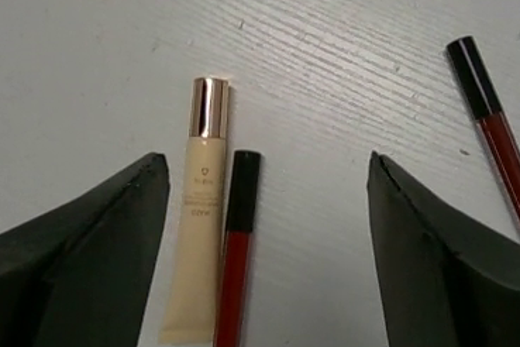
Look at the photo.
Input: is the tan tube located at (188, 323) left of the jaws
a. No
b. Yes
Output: b
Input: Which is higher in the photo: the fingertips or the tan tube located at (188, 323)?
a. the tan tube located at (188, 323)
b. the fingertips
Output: b
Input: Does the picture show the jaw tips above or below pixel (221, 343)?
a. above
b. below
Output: a
